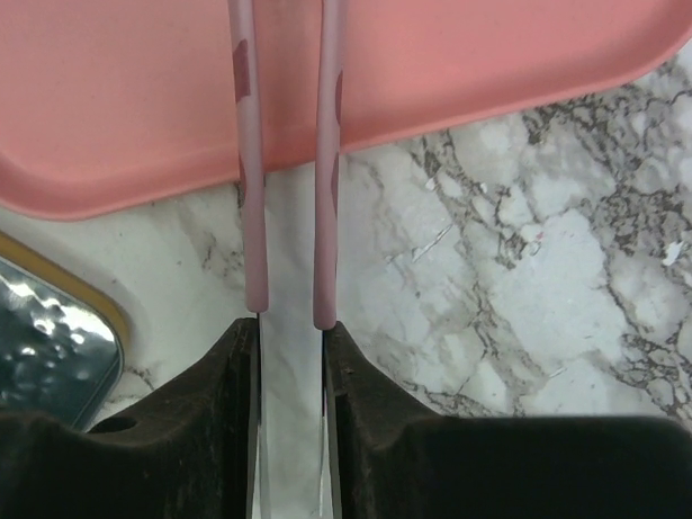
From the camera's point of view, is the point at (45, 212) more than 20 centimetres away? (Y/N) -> N
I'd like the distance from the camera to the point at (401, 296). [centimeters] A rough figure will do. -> Approximately 17 centimetres
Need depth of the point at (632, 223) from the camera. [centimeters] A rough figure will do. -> Approximately 17 centimetres
